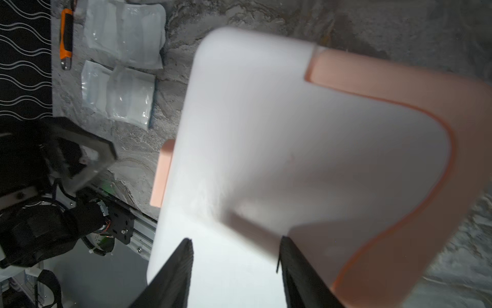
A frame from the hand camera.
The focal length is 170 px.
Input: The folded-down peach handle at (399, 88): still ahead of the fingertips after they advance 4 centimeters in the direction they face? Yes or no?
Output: no
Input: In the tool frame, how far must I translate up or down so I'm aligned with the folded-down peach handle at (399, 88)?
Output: The gripper should go 7.7 centimeters up.
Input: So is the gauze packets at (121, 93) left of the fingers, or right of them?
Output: Confirmed: left.
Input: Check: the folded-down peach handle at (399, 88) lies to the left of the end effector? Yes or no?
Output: no
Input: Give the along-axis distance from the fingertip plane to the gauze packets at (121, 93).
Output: Approximately 28.4 centimeters.
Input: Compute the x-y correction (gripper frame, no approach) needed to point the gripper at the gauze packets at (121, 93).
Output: You'd move 23.3 centimeters left and 3.0 centimeters up.
